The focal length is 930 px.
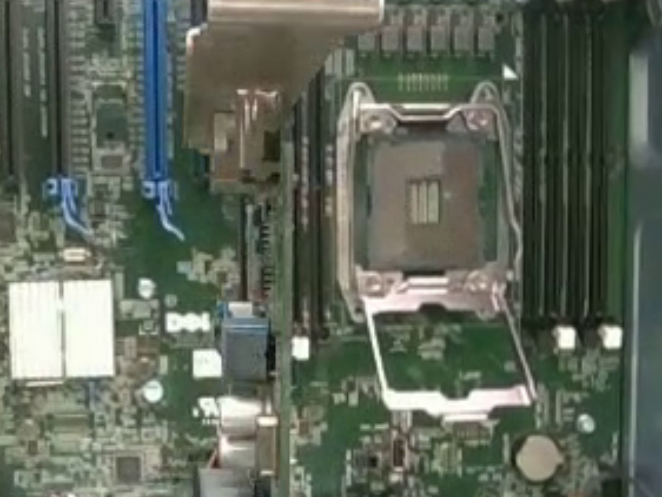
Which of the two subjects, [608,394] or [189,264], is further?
[608,394]

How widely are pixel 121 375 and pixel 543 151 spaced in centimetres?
20.8

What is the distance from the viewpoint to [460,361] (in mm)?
421

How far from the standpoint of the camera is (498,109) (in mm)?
423

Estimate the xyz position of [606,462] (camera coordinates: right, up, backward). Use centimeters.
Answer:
(12.3, -9.7, -43.2)

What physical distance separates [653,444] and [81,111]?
11.09 inches

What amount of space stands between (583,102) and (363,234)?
0.367 feet

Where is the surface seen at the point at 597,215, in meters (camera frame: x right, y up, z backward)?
(0.115, 0.013, -0.431)

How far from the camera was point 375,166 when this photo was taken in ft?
1.357

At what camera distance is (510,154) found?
1.399 feet

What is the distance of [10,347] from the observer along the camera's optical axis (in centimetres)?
37.7

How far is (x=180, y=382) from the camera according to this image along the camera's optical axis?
39.6cm

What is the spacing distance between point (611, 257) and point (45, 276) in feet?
0.814

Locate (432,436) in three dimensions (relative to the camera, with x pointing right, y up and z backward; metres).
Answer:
(0.044, -0.084, -0.417)

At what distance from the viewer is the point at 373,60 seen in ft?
1.365

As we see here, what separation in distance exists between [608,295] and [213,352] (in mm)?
177

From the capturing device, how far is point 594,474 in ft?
1.411

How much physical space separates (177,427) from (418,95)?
7.00 inches

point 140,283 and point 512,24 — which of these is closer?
point 140,283

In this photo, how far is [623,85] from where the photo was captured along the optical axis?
1.432 ft
